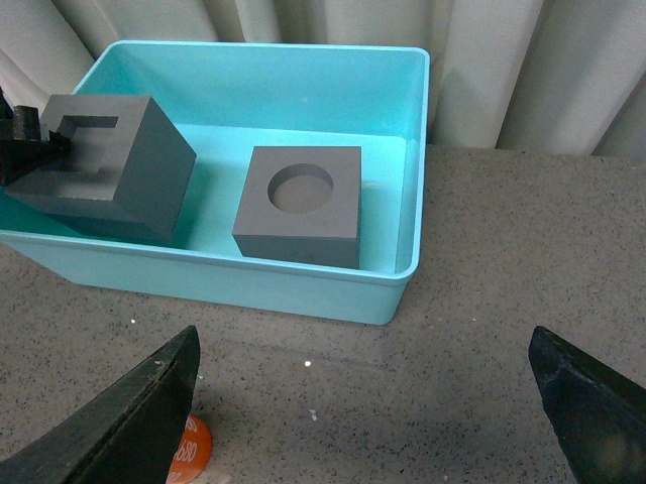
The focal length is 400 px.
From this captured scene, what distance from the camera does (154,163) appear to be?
326 mm

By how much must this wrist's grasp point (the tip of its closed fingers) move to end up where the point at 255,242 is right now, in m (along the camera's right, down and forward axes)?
(-0.057, -0.026, 0.192)

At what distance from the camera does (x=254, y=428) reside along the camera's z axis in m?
0.290

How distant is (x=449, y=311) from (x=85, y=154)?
1.027 ft

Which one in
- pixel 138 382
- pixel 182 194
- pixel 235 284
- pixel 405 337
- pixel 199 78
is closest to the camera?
pixel 138 382

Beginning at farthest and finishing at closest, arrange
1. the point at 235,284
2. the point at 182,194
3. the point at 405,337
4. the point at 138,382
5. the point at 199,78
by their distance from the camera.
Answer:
1. the point at 199,78
2. the point at 182,194
3. the point at 405,337
4. the point at 235,284
5. the point at 138,382

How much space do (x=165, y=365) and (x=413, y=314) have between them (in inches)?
10.65

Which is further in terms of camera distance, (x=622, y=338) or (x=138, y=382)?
(x=622, y=338)

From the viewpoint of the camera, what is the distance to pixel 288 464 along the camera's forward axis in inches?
10.86

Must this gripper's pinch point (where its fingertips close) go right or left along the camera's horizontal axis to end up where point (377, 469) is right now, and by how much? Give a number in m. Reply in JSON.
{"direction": "right", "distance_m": 0.028}

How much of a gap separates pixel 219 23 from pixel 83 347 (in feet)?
1.071

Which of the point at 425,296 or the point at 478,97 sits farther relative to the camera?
the point at 478,97

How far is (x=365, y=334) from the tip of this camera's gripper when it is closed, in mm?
228

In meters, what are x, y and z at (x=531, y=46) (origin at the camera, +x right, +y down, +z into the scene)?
(0.187, -0.181, 0.358)

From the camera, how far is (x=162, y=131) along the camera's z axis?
13.13 inches

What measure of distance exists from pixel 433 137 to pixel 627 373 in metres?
0.289

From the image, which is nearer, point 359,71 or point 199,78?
point 359,71

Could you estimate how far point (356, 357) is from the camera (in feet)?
1.026

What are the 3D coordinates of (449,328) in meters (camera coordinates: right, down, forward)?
(0.100, 0.065, 0.320)

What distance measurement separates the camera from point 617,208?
37.0cm

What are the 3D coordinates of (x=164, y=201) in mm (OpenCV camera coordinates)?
(-135, -39, 339)

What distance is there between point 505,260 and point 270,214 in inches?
8.18

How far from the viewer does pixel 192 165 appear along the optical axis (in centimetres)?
37.9

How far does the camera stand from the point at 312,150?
32.6 centimetres

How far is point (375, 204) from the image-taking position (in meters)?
0.392

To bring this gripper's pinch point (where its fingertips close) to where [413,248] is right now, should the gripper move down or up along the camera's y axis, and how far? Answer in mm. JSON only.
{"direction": "up", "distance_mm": 22}

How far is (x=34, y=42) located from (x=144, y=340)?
0.321 m
